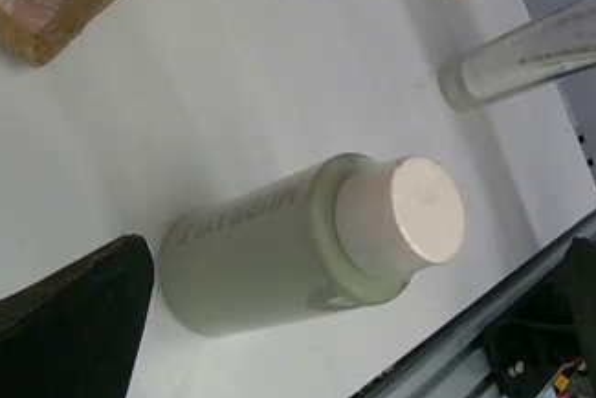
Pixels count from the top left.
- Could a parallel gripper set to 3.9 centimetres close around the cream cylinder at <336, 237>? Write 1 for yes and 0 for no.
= 0
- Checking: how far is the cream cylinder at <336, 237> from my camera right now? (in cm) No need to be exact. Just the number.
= 30
